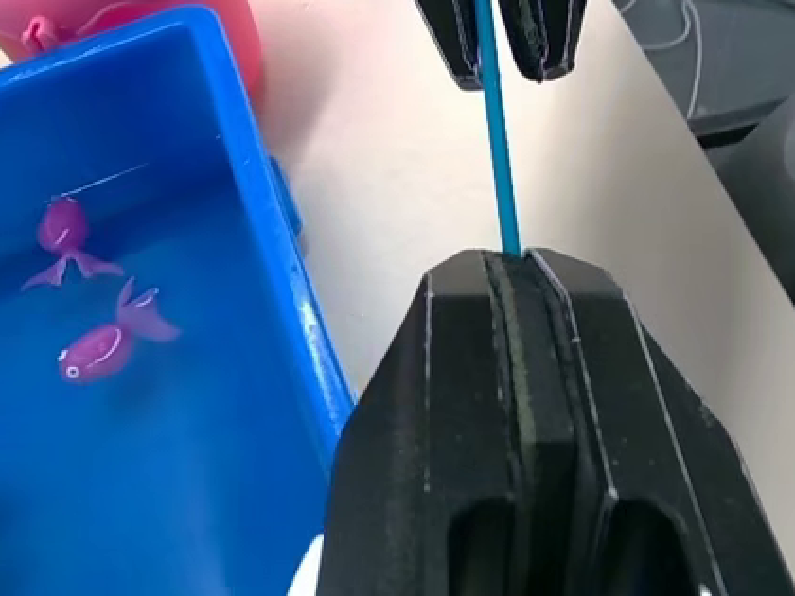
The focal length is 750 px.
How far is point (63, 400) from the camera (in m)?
0.245
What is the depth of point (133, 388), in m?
0.244
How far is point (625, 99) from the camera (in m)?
0.334
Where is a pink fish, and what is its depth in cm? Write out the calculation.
Location: (103, 350)
Endpoints: (60, 363), (155, 306)
Size in pixels = √((155 - 60)² + (363 - 306)²) = 111 px
Real size ≈ 3.6 cm
Distance from the camera = focal length · real size / size in pixels = 750 · 3.6 / 111 = 24.3 cm
